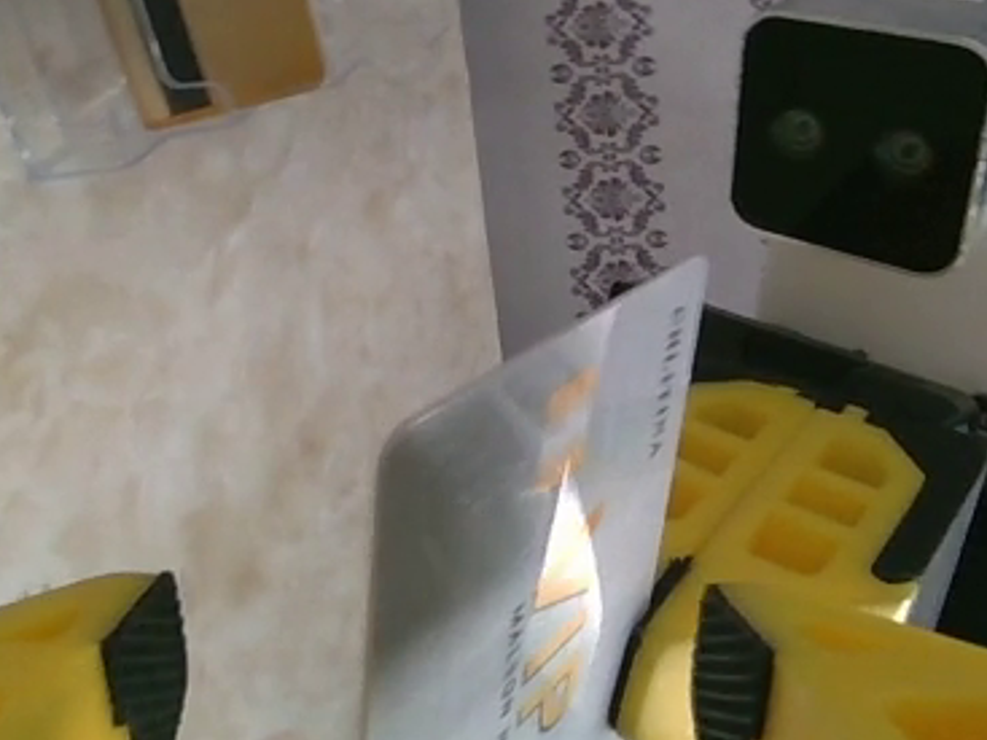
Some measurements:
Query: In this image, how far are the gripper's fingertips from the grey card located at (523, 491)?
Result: around 1.4 centimetres
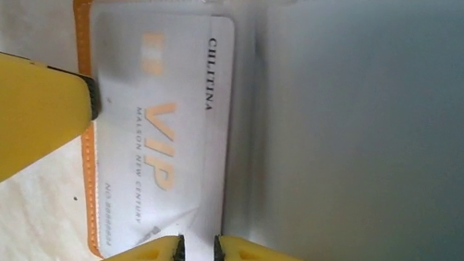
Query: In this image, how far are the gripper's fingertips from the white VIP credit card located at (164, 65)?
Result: around 5.0 centimetres
